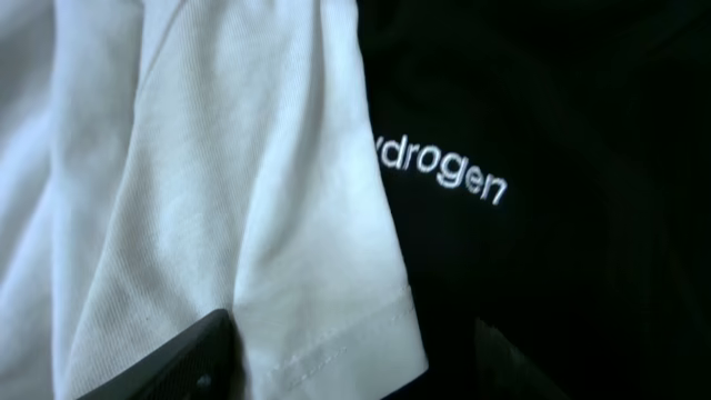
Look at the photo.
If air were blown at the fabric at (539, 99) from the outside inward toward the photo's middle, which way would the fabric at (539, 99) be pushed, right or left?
left
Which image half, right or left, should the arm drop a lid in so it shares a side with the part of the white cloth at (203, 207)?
left
